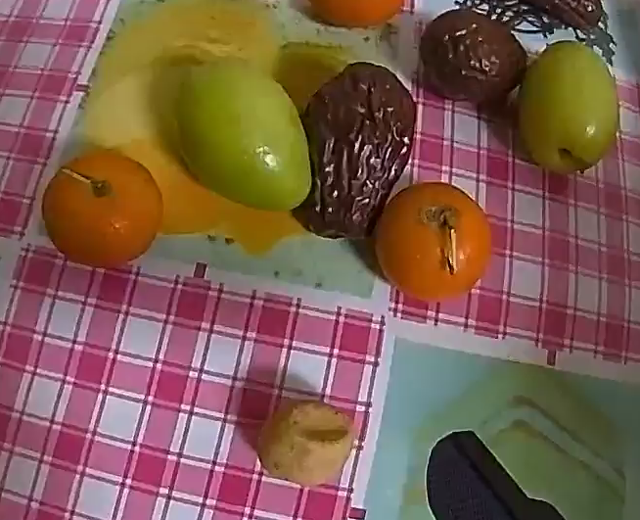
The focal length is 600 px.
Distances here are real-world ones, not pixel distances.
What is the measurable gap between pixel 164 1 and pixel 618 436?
23.6 cm

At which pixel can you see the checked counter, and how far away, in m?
(122, 447), 0.167 m

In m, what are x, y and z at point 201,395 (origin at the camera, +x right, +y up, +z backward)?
(-0.035, -0.041, -0.175)

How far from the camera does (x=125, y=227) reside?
165 mm

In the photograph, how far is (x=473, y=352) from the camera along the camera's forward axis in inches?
7.50

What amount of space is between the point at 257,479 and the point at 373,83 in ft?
0.403

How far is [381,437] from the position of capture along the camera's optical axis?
7.00 inches

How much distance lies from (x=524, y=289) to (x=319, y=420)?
88mm

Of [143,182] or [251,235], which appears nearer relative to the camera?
[143,182]

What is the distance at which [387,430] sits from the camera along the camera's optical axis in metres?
0.179

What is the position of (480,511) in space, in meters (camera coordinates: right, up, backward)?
(0.026, -0.037, -0.083)

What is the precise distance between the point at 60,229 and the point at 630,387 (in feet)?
0.656

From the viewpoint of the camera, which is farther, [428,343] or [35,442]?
[428,343]

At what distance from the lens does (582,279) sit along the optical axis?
0.670 feet

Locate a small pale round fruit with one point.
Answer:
[305,439]

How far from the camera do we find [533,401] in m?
0.188

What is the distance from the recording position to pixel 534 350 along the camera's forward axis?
194 mm

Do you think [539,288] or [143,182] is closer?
[143,182]

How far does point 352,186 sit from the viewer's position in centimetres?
17.9
